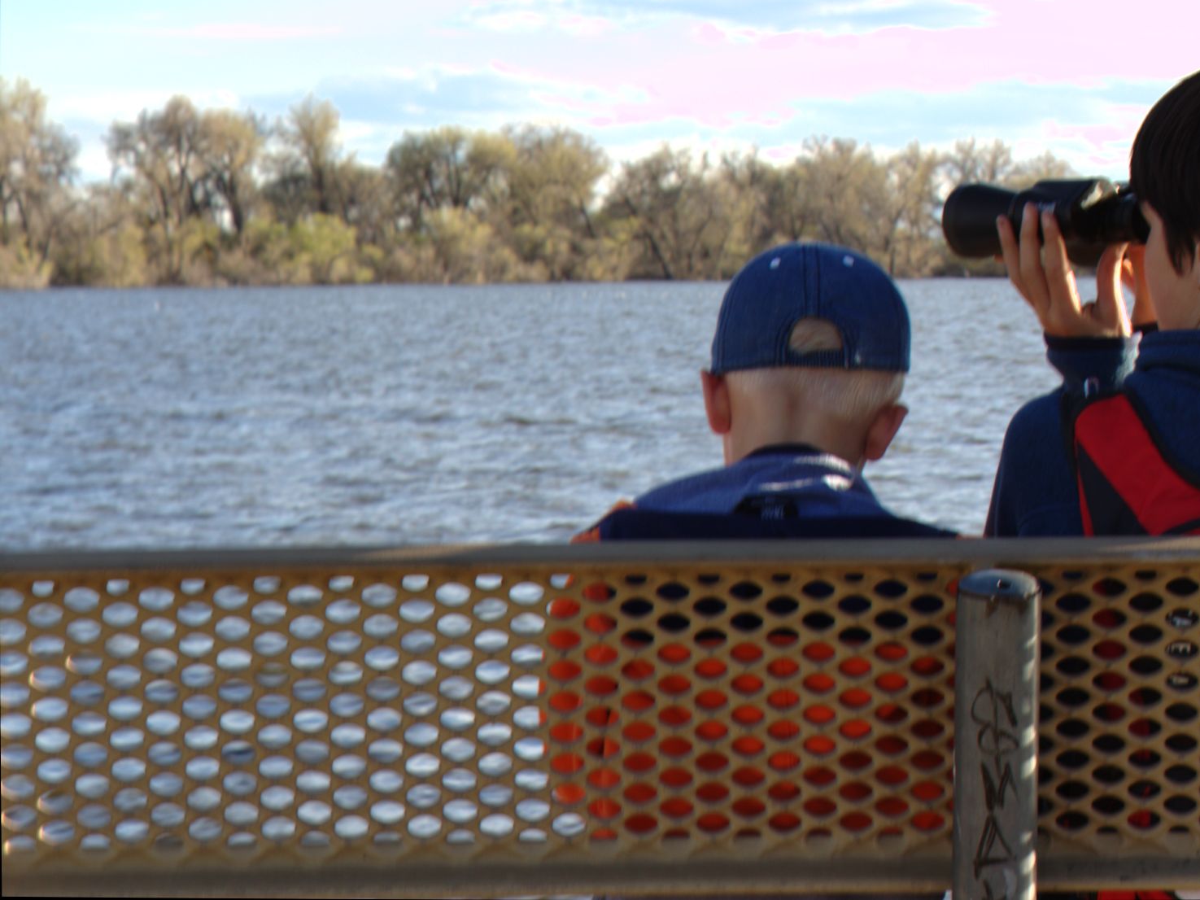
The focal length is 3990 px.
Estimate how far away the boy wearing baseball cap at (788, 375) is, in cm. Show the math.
Edges: (574, 536), (957, 536)
Real size ≈ 29.2 cm
Size in the image = 957 - 574 = 383 px
Depth = focal length · real size / size in the image = 3990 · 29.2 / 383 = 304.2 cm
